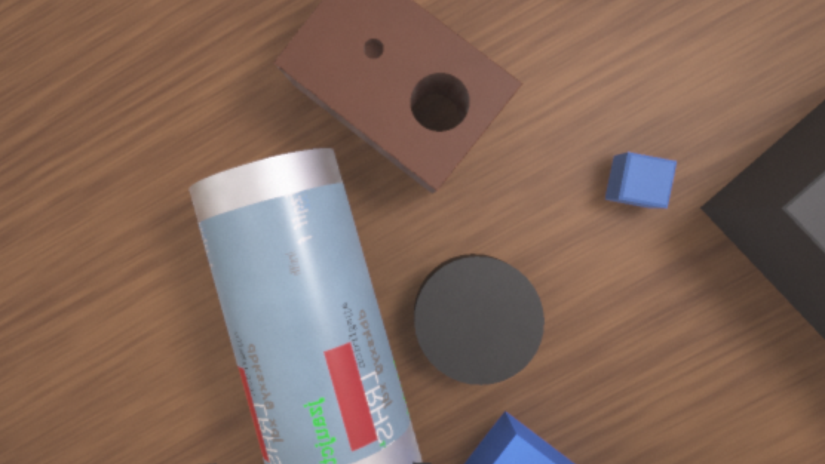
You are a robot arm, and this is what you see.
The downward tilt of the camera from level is 88 deg.
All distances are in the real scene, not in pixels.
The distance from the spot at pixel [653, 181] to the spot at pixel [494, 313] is 0.087 metres.
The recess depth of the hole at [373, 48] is 0.006 metres.
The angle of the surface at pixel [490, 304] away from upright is 90 deg.
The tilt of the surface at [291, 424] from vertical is 73 deg.
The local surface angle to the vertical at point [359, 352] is 45 deg.
